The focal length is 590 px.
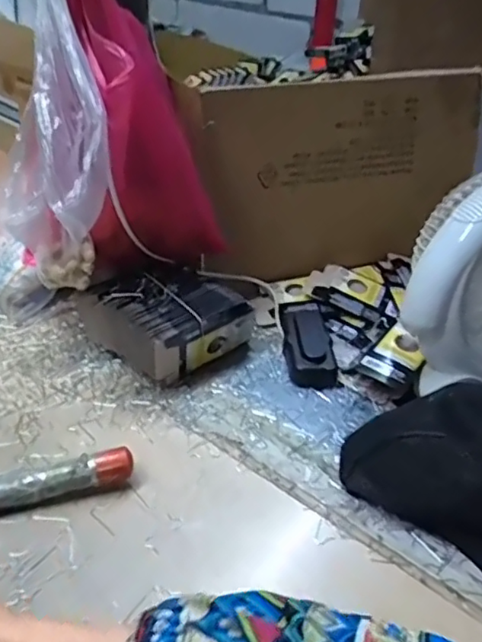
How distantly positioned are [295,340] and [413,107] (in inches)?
12.04

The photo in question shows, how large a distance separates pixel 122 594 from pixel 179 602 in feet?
0.40

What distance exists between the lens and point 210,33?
215.7 centimetres

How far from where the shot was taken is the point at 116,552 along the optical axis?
0.47 m

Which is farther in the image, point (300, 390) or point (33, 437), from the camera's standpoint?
point (300, 390)

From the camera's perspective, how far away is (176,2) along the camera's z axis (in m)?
2.20

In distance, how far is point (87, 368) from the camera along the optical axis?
2.053 ft

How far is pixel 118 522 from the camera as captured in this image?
48.2cm

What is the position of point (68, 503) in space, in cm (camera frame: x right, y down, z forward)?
(-14.1, 14.8, 49.0)

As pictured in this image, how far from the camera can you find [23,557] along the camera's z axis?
1.498 feet

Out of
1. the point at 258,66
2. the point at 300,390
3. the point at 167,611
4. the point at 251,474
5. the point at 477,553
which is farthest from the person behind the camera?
the point at 258,66

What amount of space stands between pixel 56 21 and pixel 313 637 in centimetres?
48.3

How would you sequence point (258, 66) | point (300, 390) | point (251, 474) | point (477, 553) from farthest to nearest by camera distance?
1. point (258, 66)
2. point (300, 390)
3. point (251, 474)
4. point (477, 553)

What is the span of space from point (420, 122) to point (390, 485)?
444 mm

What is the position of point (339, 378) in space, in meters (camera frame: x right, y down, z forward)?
(0.103, 0.059, 0.619)

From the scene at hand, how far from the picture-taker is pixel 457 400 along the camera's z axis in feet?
1.62

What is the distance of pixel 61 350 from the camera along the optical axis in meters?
0.65

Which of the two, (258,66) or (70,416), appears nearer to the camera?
(70,416)

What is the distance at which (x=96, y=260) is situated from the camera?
24.11 inches

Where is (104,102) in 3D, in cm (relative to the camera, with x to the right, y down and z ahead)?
(-11.8, -18.9, 50.1)

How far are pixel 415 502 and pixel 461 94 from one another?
0.47m

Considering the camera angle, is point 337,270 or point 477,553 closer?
point 477,553

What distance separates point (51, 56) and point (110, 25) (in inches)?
2.44
